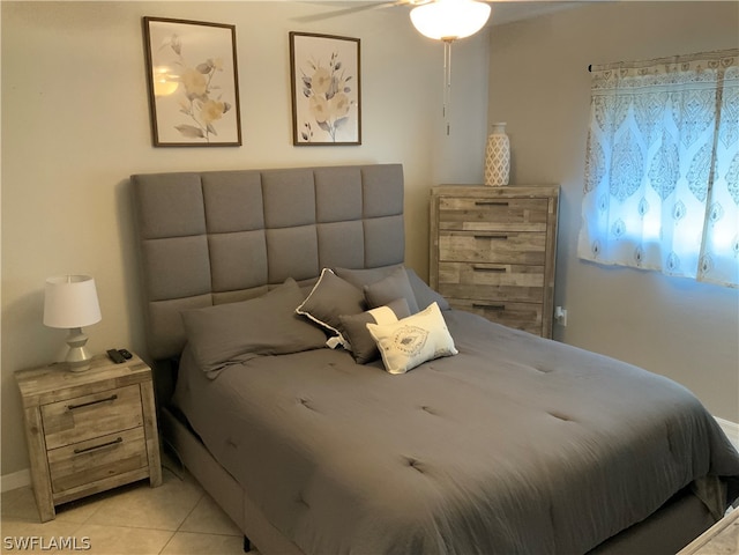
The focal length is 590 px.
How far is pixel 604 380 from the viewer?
2.43 meters

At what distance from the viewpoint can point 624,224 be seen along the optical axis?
355 centimetres

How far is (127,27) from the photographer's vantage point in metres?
2.85

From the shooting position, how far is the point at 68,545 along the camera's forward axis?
246cm

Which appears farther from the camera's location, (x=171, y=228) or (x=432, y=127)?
(x=432, y=127)

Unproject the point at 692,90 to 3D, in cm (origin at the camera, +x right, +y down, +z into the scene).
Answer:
(171, -99, 311)

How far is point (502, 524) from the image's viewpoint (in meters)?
1.73

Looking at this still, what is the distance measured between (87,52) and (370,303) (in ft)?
5.94

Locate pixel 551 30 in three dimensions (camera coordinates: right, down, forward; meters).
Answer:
(1.17, -1.59, 3.80)

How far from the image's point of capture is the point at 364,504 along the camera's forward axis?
1.72 meters

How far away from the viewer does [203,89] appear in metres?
3.10

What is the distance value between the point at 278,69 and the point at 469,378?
6.72ft

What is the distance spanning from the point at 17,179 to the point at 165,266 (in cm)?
75

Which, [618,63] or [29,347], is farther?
[618,63]

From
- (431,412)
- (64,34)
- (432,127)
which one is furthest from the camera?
(432,127)

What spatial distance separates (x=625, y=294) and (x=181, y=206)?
2655 mm

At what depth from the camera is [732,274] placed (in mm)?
3066

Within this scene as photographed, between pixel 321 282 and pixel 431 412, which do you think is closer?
pixel 431 412

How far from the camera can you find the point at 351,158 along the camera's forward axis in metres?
3.73

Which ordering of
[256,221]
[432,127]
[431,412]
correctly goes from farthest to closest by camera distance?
[432,127] → [256,221] → [431,412]

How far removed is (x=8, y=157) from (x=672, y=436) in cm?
301

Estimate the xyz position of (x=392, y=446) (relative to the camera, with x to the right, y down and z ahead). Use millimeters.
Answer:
(74, 556, 1935)

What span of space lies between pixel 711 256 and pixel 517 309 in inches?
45.1
